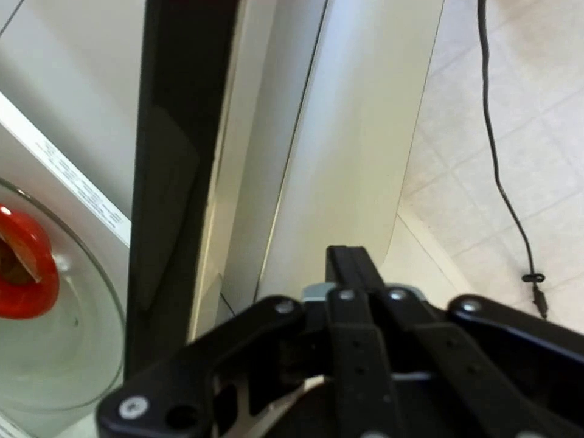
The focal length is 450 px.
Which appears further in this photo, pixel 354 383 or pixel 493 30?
pixel 493 30

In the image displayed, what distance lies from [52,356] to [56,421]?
0.357 feet

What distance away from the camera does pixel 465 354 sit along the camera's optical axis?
96mm

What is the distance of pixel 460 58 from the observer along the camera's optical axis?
1.114 m

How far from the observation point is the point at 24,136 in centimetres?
45.3

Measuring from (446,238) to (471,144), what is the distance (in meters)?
0.281

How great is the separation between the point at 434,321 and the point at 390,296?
18mm

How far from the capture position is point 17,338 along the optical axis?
1.829 feet

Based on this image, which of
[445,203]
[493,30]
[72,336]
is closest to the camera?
[72,336]

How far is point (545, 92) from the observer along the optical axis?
112.0 centimetres

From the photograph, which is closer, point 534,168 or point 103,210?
point 103,210

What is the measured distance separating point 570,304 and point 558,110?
1.845 ft

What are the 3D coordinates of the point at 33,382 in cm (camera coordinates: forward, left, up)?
(59.7, 35.7, -22.6)

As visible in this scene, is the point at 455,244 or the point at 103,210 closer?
the point at 103,210

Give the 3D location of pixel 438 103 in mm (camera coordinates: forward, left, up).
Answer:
(1161, -371, 294)

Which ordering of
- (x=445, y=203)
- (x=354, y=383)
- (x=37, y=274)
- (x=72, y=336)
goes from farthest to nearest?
(x=445, y=203)
(x=72, y=336)
(x=37, y=274)
(x=354, y=383)

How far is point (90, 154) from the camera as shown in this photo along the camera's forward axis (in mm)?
523

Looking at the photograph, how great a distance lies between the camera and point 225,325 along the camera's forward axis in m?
0.112

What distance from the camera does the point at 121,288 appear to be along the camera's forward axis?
1.643 ft

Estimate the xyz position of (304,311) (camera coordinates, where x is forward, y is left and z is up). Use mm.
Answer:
(123, -3, -26)

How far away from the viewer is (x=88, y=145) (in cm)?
51.8

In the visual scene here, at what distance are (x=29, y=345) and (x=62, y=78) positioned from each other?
13.41 inches

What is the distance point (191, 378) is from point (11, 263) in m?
0.484
